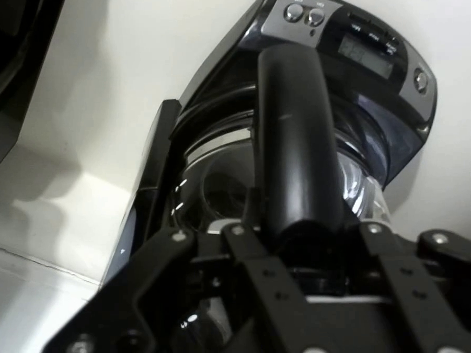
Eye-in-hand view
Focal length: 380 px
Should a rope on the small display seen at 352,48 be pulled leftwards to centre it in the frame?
yes

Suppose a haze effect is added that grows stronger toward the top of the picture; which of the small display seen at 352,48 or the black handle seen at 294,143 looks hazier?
the small display

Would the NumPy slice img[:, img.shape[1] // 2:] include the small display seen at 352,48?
yes

